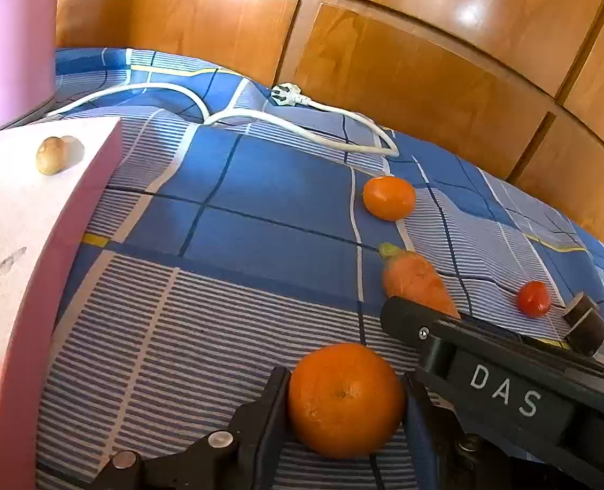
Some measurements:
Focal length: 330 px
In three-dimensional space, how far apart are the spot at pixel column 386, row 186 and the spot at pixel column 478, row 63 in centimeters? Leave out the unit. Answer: 30.2
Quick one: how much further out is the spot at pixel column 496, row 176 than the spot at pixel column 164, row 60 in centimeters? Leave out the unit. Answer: 10.8
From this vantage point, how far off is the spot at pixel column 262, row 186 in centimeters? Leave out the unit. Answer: 22.2
